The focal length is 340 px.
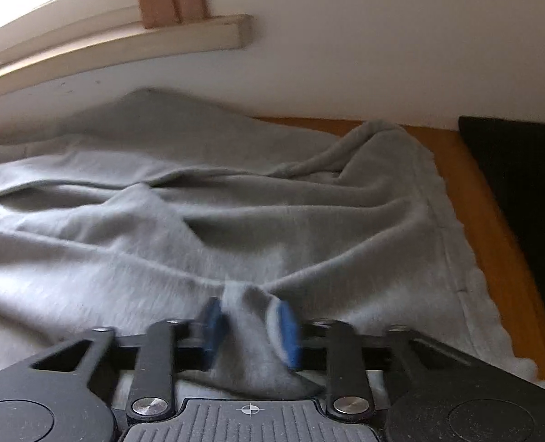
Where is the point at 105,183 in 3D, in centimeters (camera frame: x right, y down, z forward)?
(-13.5, -3.1, 25.8)

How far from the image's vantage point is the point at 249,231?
0.212 m

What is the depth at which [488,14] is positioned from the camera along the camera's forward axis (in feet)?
0.826

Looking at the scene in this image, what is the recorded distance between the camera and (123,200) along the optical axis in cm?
22.2

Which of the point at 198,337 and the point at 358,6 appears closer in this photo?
the point at 198,337

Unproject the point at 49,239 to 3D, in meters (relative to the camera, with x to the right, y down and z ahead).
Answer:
(-0.148, 0.012, 0.195)

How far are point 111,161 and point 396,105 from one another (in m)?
0.293

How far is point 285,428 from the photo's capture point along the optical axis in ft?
0.171

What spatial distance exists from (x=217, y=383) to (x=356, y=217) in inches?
5.30

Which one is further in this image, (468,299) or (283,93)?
(283,93)

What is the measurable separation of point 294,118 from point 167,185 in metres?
0.167

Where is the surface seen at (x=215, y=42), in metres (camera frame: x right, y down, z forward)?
(-0.051, -0.168, 0.291)

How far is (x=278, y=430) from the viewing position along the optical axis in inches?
2.03

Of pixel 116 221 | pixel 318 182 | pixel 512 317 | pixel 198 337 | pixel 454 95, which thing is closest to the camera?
pixel 198 337

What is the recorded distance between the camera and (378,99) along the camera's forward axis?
1.123ft

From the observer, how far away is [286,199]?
0.232m

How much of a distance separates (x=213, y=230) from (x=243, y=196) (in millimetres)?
37

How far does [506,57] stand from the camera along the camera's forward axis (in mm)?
276

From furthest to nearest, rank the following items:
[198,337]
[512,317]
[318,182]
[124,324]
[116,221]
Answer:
1. [318,182]
2. [116,221]
3. [512,317]
4. [124,324]
5. [198,337]

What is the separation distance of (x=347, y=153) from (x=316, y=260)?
0.379ft

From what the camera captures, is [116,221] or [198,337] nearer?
[198,337]

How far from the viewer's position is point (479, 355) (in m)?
0.143

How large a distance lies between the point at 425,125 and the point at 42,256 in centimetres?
38.4
